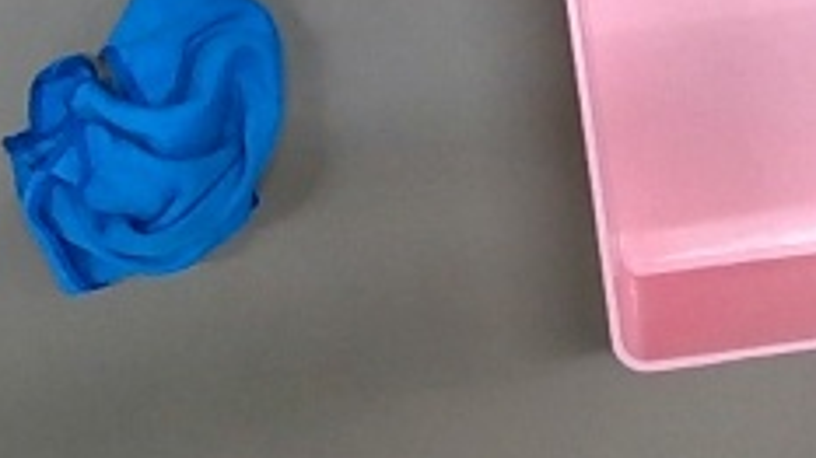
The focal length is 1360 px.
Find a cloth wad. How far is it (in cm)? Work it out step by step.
Position in the image: (159, 127)
Opposite edges: (39, 247), (276, 19)
Size in pixels = √((276 − 39)² + (247 − 19)²) = 329 px
True size ≈ 15.1 cm
Depth = focal length × true size / size in pixels = 1360 × 15.1 / 329 = 62.4 cm
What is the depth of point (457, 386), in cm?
65.4
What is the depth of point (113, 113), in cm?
59.8
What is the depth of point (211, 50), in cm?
60.2
